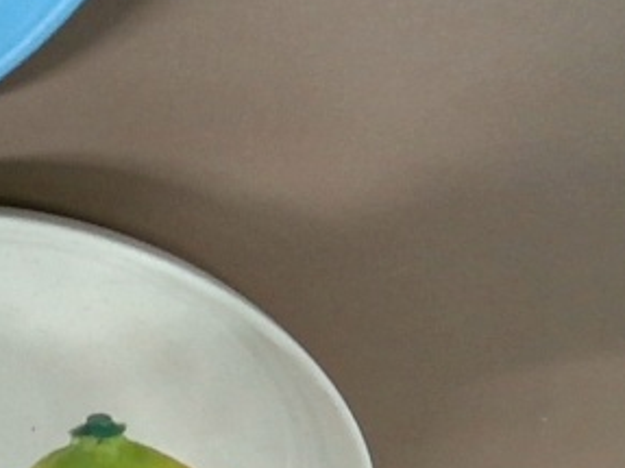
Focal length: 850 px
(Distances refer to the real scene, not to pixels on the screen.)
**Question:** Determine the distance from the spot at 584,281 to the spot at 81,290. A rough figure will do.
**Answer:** Approximately 12 cm.

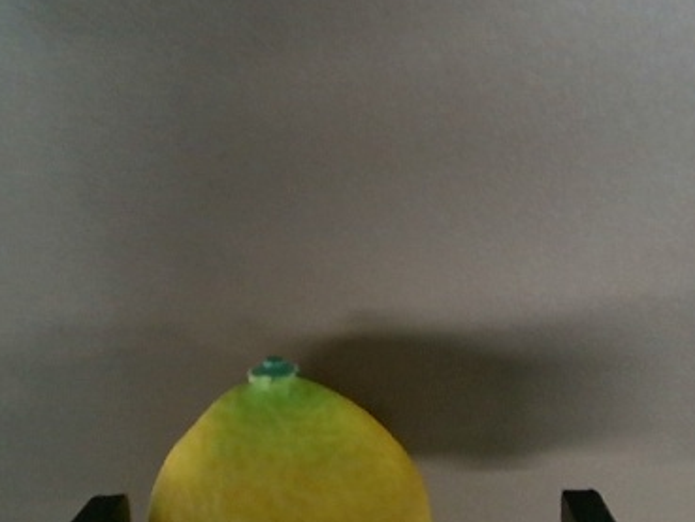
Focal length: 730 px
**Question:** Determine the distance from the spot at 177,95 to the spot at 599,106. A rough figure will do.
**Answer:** Approximately 8 cm.

